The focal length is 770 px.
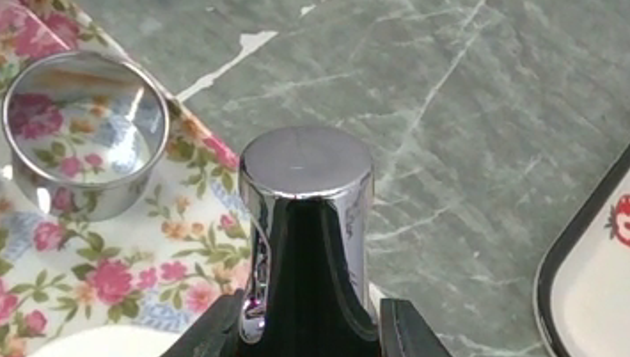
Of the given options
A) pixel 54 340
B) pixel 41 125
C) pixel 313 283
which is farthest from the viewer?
pixel 41 125

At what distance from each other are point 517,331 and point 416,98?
12.8 cm

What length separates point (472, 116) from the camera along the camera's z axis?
40.4 centimetres

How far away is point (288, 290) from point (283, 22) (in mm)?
305

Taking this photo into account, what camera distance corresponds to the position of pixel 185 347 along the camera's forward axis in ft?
0.381

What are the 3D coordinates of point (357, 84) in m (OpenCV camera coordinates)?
(0.022, -0.047, 0.389)

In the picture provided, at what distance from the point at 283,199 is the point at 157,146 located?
0.239 metres

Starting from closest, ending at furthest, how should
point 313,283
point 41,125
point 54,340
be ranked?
point 313,283 → point 54,340 → point 41,125

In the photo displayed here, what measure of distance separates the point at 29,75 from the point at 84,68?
0.024m

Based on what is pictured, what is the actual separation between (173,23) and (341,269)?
11.47 inches

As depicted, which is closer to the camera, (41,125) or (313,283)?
(313,283)

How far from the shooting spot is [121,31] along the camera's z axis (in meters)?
0.362

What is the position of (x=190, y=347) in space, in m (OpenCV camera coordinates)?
(-0.019, 0.026, 0.116)

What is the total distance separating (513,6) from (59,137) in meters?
0.268

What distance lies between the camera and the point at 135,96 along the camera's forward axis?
0.338 meters

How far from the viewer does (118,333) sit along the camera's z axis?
289 mm

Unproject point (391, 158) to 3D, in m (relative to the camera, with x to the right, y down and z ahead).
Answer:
(0.038, -0.009, 0.377)

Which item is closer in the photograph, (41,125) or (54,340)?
(54,340)

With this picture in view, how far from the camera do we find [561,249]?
36.4 centimetres

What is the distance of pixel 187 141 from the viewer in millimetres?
343

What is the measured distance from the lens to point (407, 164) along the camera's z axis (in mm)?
378

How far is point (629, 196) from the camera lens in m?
0.406

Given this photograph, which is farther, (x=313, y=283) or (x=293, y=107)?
(x=293, y=107)
